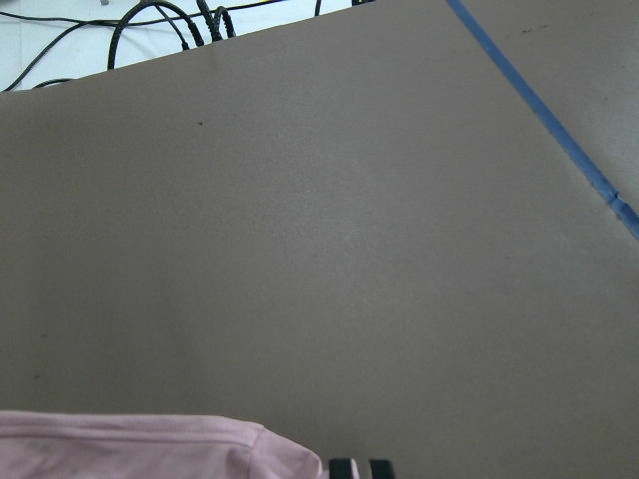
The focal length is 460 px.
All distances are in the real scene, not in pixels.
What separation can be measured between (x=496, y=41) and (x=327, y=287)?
0.235m

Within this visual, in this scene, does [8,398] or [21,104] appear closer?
[8,398]

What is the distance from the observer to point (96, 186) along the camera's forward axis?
0.287m

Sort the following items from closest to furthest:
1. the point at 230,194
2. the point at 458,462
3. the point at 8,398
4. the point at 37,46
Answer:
the point at 458,462
the point at 8,398
the point at 230,194
the point at 37,46

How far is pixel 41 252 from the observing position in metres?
0.263

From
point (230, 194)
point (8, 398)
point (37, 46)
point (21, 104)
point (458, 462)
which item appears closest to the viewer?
point (458, 462)

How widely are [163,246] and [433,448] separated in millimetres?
175

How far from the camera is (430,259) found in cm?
25.2

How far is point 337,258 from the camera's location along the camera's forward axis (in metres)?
0.255

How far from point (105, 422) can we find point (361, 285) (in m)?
0.140

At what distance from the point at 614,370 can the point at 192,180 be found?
25.0cm

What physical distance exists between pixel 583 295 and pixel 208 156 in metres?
0.231

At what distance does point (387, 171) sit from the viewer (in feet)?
0.934

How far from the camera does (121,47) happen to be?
1.700 feet

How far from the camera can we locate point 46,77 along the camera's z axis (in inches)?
19.66

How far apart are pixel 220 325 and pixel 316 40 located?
0.757 ft

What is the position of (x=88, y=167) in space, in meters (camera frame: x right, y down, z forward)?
(-0.148, -0.045, 0.294)

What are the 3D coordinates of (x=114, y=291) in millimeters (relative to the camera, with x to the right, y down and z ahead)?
(-111, 29, 249)

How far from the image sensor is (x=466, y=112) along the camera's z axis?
307mm

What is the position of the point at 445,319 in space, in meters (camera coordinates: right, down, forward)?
(0.064, 0.042, 0.235)

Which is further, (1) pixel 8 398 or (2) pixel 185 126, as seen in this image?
(2) pixel 185 126

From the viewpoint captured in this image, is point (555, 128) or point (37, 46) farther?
point (37, 46)

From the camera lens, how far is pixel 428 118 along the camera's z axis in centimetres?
30.6
